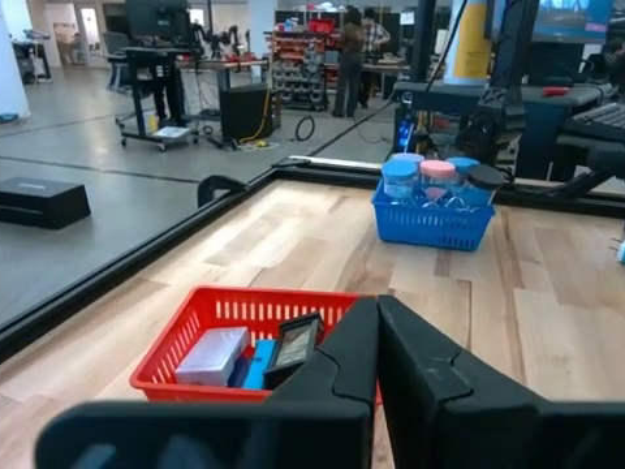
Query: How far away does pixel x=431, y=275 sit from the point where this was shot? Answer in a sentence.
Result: I'd say 47 cm.
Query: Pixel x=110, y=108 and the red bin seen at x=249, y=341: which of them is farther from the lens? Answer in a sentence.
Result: Pixel x=110, y=108 is further away.
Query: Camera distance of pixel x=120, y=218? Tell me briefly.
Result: Close to 276 cm.
